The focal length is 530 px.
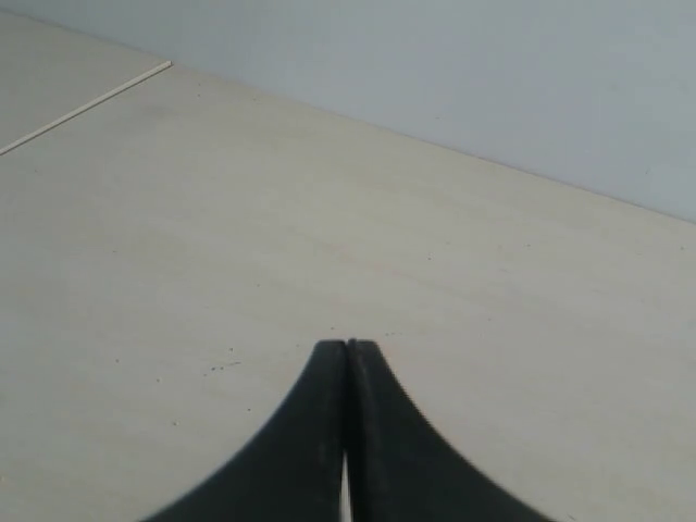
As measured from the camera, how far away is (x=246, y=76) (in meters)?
0.70

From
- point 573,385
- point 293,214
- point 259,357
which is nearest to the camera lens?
point 259,357

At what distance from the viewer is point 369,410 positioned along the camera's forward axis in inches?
3.39

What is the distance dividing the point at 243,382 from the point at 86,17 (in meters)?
0.61

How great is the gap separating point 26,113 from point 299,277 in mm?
334

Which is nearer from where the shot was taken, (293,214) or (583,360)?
(583,360)

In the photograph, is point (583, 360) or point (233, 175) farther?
point (233, 175)

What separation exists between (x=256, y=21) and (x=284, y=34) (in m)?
0.04

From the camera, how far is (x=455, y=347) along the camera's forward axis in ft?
1.28

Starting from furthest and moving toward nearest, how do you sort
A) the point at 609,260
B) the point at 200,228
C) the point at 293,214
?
1. the point at 609,260
2. the point at 293,214
3. the point at 200,228

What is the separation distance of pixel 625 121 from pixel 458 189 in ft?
0.69

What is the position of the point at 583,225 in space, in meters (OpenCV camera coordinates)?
(0.262, -0.012, 0.595)

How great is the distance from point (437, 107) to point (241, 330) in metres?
0.42

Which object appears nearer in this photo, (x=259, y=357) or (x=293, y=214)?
(x=259, y=357)

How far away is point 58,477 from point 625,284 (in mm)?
481

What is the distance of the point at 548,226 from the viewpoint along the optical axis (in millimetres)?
575

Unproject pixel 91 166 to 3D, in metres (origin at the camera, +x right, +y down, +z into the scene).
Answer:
(-0.225, -0.062, 0.479)

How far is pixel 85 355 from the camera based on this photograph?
317 mm

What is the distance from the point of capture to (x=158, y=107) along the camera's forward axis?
23.75 inches

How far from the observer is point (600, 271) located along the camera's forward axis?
20.56 inches

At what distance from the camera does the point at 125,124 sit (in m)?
0.56

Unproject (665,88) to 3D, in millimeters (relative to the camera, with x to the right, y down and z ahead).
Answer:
(348, -162, 590)

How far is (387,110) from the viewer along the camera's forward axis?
68.2cm
